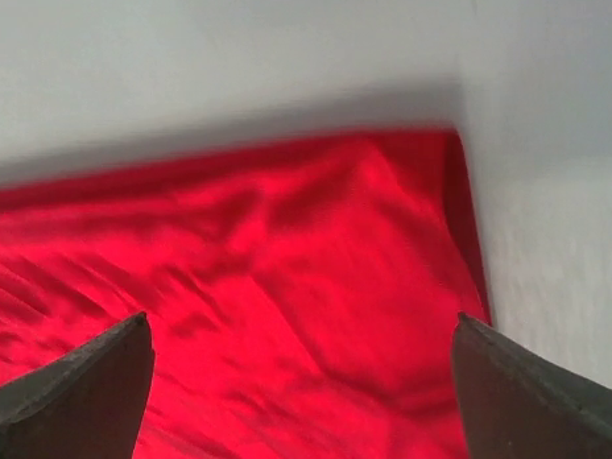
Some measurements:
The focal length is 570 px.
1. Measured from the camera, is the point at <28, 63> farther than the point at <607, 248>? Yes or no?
Yes
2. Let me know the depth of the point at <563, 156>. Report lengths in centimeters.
15.0 cm
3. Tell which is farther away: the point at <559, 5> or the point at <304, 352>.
The point at <304, 352>
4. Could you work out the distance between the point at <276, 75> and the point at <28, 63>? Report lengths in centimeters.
11.1 cm
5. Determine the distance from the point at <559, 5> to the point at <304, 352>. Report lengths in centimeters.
15.9 cm
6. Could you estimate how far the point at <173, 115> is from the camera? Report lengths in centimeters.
20.4 cm
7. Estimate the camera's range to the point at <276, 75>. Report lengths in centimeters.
17.7 cm
